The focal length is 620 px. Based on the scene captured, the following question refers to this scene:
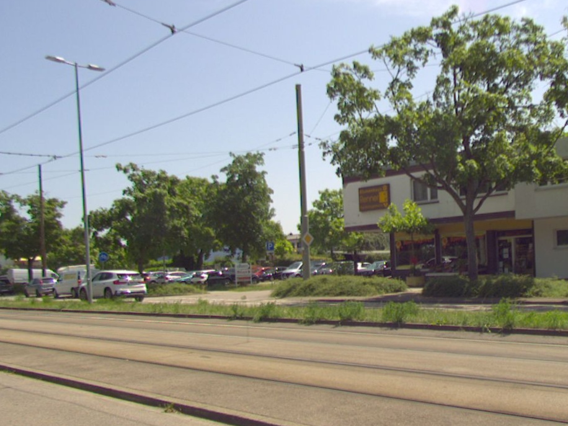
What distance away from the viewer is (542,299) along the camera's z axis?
20.1 meters

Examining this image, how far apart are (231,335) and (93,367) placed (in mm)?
4322

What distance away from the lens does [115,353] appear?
40.5 ft

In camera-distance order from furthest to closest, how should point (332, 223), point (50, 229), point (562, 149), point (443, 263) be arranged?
point (332, 223) > point (50, 229) > point (443, 263) > point (562, 149)

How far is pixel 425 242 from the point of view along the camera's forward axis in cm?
3640

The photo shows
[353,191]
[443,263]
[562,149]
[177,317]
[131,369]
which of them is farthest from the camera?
[353,191]

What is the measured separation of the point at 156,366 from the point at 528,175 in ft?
53.9

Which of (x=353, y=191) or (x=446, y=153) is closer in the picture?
(x=446, y=153)

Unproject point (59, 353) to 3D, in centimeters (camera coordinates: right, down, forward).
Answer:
(-441, 275, 1298)

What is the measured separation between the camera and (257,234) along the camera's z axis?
4629 centimetres

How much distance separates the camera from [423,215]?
112 feet

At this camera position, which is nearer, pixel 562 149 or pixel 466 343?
pixel 466 343

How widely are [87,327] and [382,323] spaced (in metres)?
9.82

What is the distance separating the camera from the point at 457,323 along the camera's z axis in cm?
1224

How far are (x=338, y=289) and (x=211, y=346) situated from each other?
16651 millimetres

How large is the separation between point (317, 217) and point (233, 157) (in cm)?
2163

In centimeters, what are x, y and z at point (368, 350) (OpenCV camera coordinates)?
(144, 229, 1039)

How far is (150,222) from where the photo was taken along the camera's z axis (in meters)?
44.3

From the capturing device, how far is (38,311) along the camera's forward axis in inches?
1111

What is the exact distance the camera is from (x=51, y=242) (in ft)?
193

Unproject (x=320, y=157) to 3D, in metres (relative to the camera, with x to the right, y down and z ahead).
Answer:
(1.58, -2.22, 25.77)

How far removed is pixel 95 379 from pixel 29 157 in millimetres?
15354

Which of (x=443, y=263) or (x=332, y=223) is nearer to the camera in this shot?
(x=443, y=263)
